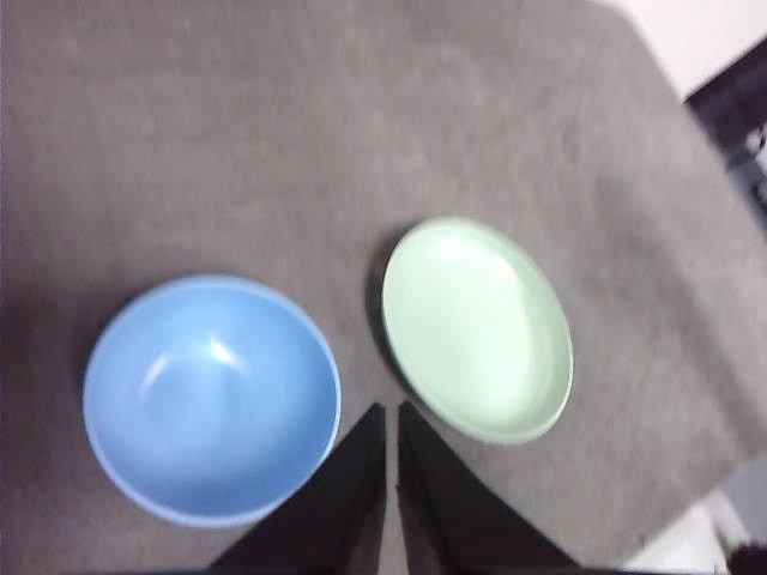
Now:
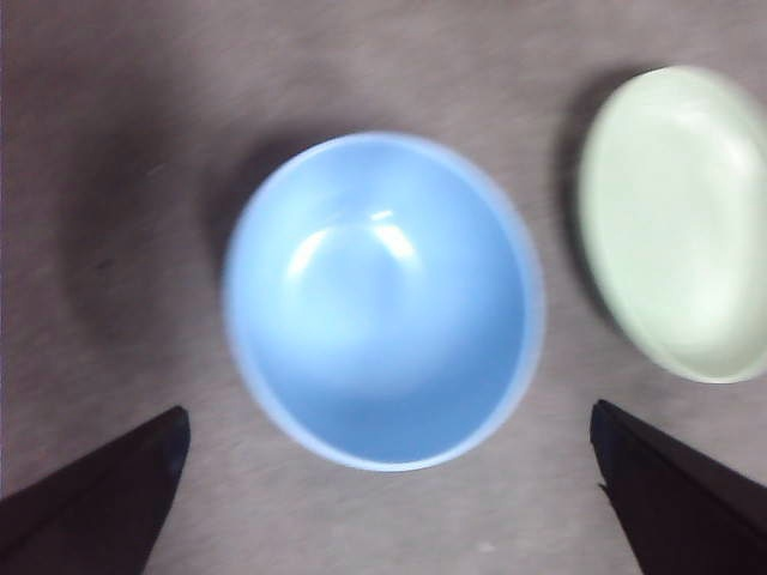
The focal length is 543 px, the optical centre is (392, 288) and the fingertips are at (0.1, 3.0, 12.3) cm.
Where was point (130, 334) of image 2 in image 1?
[8, 456]
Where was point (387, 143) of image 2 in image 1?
[215, 286]
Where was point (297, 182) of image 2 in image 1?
[140, 322]
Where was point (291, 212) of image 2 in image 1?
[137, 345]
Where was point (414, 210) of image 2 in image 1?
[241, 333]
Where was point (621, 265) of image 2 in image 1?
[425, 363]
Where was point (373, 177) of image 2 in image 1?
[204, 312]
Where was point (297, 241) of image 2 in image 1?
[145, 367]
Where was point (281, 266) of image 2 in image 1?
[132, 387]
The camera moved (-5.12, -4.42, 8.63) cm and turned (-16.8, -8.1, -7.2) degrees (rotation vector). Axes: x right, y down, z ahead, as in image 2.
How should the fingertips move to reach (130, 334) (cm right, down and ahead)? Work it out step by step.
Same point in image 1: (8, 456)
Lens distortion: small
Without the rotation = (8, 456) rotated by (16.8, 8.1, 7.2) degrees = (117, 246)
Disparity in y = 246 - 334 = -88 px
Pixels from centre = 246 - 288 = -42 px
Depth = (focal length * move down - pixels from centre * move ahead) / disparity = (543 * (-4.42) - (-42) * 8.63) / (-88) = (-2400.06 - (-362.46)) / (-88) = -2037.6 / (-88) = 23.2 cm
Right of the camera = (x - centre x) * depth / focal length = (130 - 392) * 23.2 / 543 = -11.2 cm
Down from the camera = (y - centre y) * depth / focal length = (334 - 288) * 23.2 / 543 = 2.0 cm
From the fingertips = (right, down, depth) - fingertips = (-11.2, 2.0, 23.2) - (0.1, 3.0, 12.3) = (-11.3, -1.0, 10.9) cm
Would closing now pinch that exact spot? no
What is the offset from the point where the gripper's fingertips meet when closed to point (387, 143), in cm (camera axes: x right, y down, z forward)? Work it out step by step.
Same point in image 1: (215, 286)
Lens distortion: small
Without the rotation = (215, 286) rotated by (16.8, 8.1, 7.2) degrees = (302, 107)
Disparity in x = 302 - 387 = -85 px
Pixels from centre = 302 - 392 = -90 px
Depth = (focal length * move right - pixels from centre * move ahead) / disparity = (543 * (-5.12) - (-90) * 8.63) / (-85) = (-2780.16 - (-776.7)) / (-85) = -2003.46 / (-85) = 23.6 cm
Right of the camera = (x - centre x) * depth / focal length = (387 - 392) * 23.6 / 543 = -0.2 cm
Down from the camera = (y - centre y) * depth / focal length = (143 - 288) * 23.6 / 543 = -6.3 cm
From the fingertips = (right, down, depth) - fingertips = (-0.2, -6.3, 23.6) - (0.1, 3.0, 12.3) = (-0.3, -9.3, 11.3) cm
Would closing now pinch that exact spot? no
